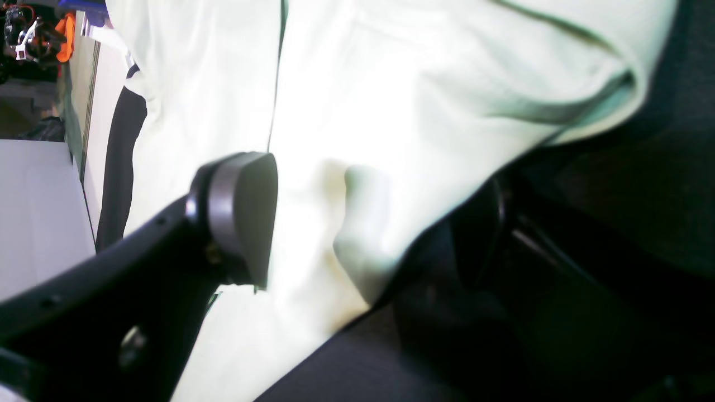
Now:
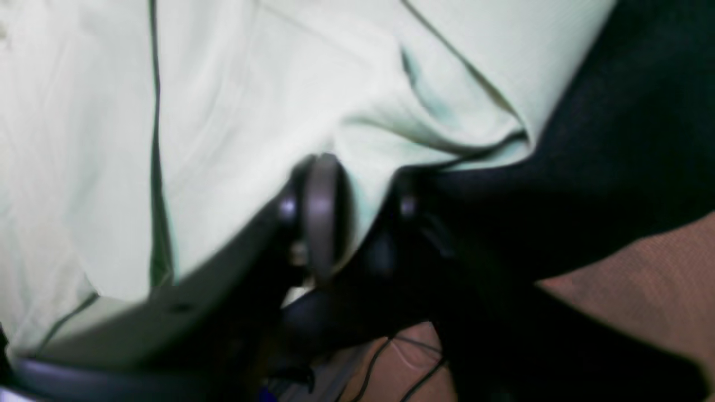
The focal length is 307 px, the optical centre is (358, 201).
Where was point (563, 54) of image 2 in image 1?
out of view
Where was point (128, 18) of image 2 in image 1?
out of view
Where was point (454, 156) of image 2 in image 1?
moved
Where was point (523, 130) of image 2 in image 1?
moved
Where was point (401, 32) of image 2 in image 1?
out of view
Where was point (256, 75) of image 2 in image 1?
out of view
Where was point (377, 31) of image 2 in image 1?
out of view
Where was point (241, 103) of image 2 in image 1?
out of view
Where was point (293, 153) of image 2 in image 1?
out of view
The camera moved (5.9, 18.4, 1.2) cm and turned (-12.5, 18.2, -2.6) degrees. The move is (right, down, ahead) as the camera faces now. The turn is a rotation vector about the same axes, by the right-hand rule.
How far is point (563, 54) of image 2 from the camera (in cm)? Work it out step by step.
In image 1: out of view, so can't triangulate
Estimated depth ~ 8.3 cm
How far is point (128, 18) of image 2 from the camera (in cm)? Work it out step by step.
In image 1: out of view, so can't triangulate
Estimated depth ~ 14.9 cm
